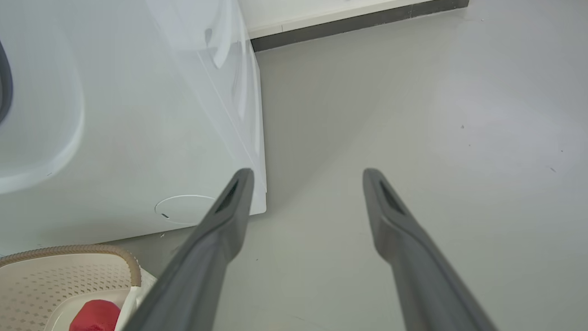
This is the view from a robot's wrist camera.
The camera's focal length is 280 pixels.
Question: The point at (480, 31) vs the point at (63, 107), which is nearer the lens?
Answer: point at (63, 107)

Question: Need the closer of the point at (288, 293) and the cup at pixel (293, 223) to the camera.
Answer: can't see any cup

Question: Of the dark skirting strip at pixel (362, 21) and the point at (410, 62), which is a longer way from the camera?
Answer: dark skirting strip at pixel (362, 21)

